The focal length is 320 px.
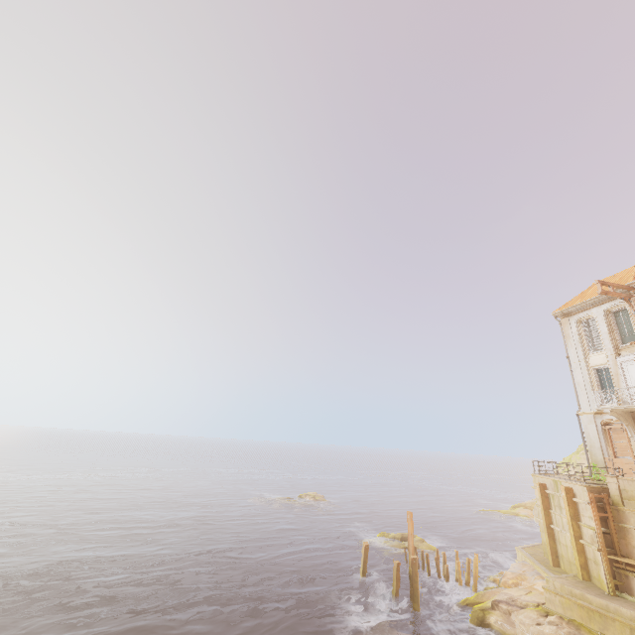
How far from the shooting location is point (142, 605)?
20.1 meters

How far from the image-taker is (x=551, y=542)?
2211 centimetres

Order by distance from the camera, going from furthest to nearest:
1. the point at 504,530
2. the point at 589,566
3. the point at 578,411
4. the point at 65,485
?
the point at 65,485 → the point at 504,530 → the point at 578,411 → the point at 589,566

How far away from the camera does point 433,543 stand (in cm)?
3747

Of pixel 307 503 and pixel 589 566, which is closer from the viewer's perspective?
pixel 589 566

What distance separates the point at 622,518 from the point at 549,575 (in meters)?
6.32

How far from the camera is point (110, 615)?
1880cm

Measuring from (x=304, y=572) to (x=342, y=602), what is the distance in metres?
5.63

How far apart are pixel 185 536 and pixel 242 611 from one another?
1762cm

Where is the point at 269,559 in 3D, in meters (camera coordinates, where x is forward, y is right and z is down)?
(29.23, -4.43, 22.25)

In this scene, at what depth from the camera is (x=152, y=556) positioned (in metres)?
28.2

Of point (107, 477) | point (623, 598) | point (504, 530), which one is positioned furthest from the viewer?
point (107, 477)

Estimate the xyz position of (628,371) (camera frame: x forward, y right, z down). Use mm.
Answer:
(22062, 21614, 3758)

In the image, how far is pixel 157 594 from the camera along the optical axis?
21.5 meters

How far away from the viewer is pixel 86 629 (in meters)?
17.4

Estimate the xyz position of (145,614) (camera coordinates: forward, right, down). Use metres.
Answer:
(19.12, -10.37, 17.90)

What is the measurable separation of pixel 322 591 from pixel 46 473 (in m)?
78.7

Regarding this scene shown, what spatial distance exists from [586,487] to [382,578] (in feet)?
57.9

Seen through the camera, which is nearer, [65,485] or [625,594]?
[625,594]

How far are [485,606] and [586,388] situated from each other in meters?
16.9

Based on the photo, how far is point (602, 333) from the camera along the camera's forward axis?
23.9 m

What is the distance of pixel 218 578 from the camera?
80.4 ft

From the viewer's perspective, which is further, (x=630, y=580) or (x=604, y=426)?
(x=604, y=426)
